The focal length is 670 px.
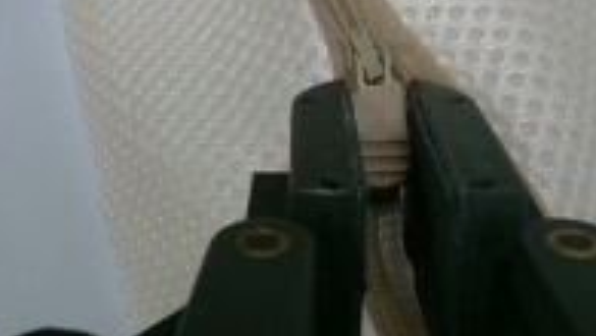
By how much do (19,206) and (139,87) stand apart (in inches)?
2.27

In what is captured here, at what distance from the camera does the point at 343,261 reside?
0.078 m

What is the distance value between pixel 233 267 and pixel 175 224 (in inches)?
2.65

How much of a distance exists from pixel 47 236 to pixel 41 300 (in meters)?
0.016

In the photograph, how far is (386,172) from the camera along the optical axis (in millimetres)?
94

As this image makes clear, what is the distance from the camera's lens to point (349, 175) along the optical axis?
0.078 metres

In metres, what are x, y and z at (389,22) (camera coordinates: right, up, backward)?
(0.015, 0.023, -0.104)

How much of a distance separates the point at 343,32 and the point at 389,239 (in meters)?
0.034

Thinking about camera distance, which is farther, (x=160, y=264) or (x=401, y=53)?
(x=160, y=264)

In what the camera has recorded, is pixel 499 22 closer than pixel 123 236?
Yes

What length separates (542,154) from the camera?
0.331 ft

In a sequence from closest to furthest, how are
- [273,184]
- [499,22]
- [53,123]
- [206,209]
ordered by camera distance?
[273,184] → [499,22] → [206,209] → [53,123]

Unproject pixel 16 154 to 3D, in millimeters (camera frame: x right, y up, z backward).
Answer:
(-74, 4, -178)

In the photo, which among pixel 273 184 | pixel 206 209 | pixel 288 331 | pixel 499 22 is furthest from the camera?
pixel 206 209

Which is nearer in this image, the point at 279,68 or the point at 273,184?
the point at 273,184

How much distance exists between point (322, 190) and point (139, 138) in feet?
0.241

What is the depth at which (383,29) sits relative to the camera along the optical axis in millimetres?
103

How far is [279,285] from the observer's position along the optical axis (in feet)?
0.213

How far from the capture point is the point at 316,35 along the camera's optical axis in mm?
113

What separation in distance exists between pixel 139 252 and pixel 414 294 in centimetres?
6.3

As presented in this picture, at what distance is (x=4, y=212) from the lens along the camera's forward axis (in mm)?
176

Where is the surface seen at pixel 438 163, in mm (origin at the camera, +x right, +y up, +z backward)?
(17, 1, -81)

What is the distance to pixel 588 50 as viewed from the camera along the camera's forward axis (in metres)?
0.118
